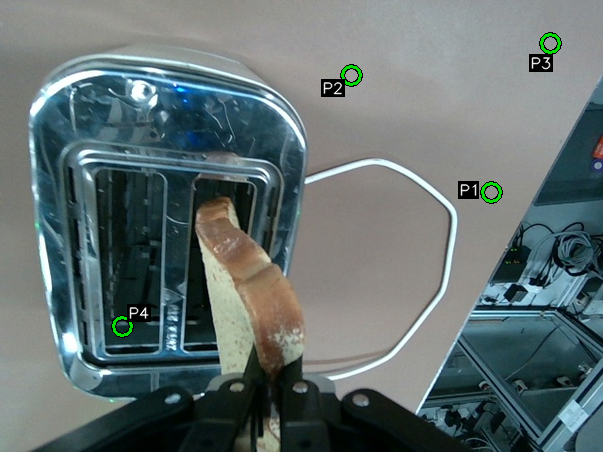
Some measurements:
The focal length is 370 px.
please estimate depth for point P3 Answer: 42.9 cm
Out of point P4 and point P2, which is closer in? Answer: Point P4
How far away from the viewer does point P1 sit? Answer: 51.1 cm
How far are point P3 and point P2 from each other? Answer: 25.3 cm
